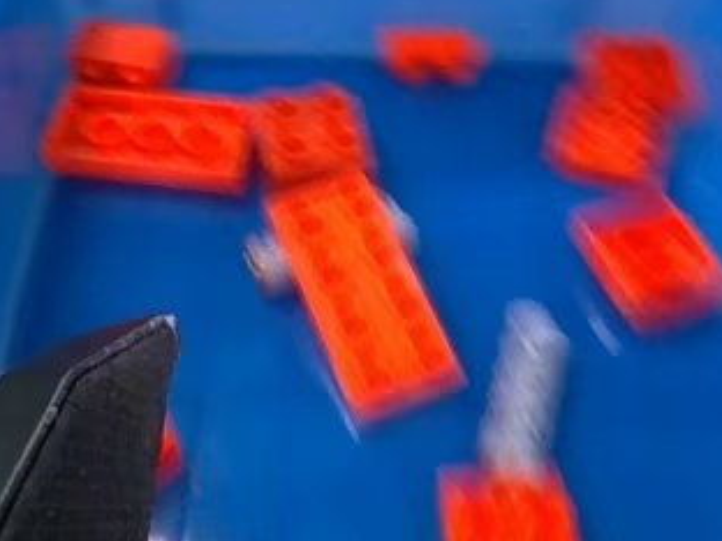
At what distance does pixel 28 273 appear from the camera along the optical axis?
0.26 metres

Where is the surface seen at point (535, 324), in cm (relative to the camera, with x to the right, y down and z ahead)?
(4.8, 1.5, 24.9)

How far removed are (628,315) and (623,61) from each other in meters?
0.09

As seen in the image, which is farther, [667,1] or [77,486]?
[667,1]

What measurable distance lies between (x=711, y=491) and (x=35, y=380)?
0.622 ft

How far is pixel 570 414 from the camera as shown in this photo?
23.4 centimetres

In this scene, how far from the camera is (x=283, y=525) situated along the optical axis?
21.4 centimetres

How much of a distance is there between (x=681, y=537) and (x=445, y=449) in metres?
0.06

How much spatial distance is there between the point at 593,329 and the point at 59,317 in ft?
0.48

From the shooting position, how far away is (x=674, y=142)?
287 millimetres

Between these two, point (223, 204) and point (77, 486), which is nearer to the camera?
point (77, 486)

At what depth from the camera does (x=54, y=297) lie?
25.0 cm

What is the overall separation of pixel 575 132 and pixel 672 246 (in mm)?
50

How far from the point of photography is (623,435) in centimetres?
23.0

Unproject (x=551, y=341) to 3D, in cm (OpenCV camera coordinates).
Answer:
(5.1, 1.9, 24.6)

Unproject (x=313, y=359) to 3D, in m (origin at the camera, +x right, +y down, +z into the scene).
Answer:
(-0.012, 0.024, 0.241)

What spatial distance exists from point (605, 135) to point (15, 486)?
0.817ft

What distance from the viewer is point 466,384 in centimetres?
23.8

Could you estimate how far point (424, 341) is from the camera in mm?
241

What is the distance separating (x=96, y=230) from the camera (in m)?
0.26
